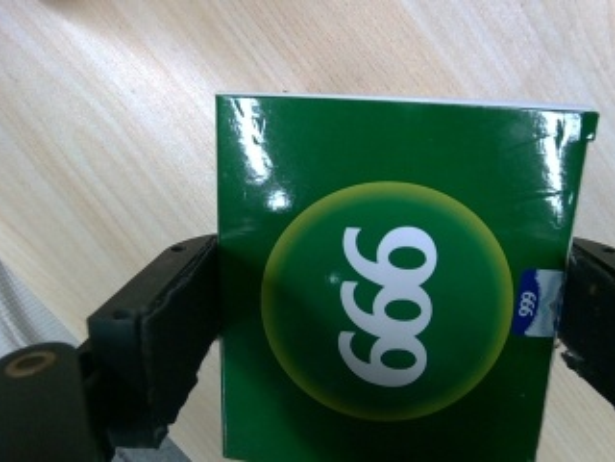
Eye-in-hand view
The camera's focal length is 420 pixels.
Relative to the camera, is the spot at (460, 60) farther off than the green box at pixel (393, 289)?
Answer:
Yes
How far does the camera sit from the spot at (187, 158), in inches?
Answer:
About 6.5 inches
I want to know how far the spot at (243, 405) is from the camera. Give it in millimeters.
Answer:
About 99 millimeters
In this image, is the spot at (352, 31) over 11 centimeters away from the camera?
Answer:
Yes
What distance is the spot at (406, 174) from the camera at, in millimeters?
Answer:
About 81 millimeters
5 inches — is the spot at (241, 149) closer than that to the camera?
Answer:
Yes
